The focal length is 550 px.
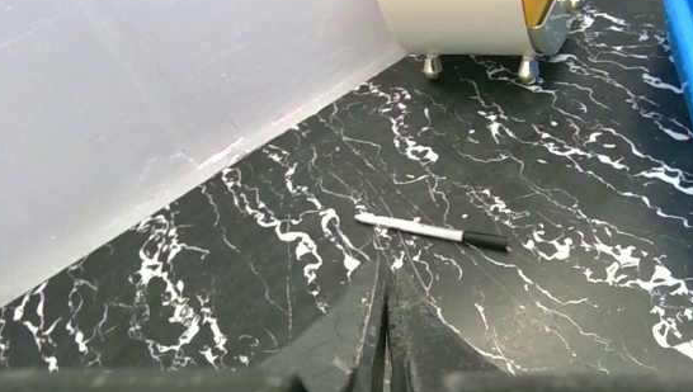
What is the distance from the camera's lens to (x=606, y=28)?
668 millimetres

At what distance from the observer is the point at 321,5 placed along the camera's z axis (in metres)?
0.697

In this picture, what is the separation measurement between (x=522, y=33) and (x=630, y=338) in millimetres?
325

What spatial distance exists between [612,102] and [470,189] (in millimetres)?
190

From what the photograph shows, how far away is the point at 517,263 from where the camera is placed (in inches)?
18.84

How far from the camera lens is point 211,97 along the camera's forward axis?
688 mm

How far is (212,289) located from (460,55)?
39.2 centimetres

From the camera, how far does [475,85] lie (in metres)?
0.670

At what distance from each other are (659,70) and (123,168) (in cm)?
63.1

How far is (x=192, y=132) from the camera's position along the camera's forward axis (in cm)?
69.9

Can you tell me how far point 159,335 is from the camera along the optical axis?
1.834 feet

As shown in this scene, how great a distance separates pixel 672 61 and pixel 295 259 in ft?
1.553

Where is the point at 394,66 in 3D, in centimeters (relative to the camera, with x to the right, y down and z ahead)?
(6.7, -17.7, 75.5)

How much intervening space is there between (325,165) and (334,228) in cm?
10.5

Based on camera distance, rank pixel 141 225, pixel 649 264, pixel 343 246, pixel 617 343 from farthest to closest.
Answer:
pixel 141 225 > pixel 343 246 > pixel 649 264 > pixel 617 343

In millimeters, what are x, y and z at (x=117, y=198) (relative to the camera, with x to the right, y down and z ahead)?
(-279, 3, 696)

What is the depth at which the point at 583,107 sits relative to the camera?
585 millimetres

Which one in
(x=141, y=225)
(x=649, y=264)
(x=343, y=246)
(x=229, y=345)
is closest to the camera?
(x=649, y=264)

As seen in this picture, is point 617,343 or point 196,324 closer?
point 617,343

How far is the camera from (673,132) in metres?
0.522

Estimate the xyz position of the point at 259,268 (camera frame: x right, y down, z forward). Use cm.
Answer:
(-8.9, 7.5, 57.7)

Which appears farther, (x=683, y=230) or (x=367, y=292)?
(x=683, y=230)
